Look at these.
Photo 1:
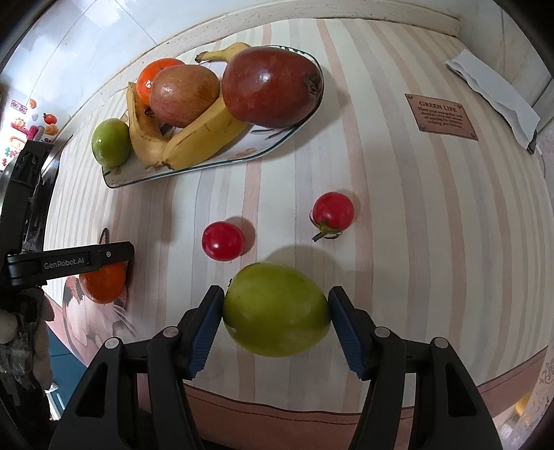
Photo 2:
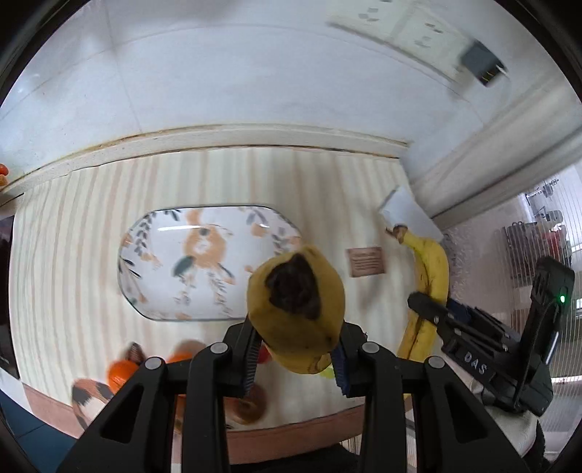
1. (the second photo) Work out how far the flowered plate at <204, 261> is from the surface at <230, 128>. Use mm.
Around 225 millimetres.
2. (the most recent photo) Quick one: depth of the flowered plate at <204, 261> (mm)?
298 millimetres.
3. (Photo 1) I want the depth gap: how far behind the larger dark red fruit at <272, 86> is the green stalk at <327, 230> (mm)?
I'd say 31 millimetres.
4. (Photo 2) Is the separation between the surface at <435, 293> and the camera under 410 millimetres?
Yes.
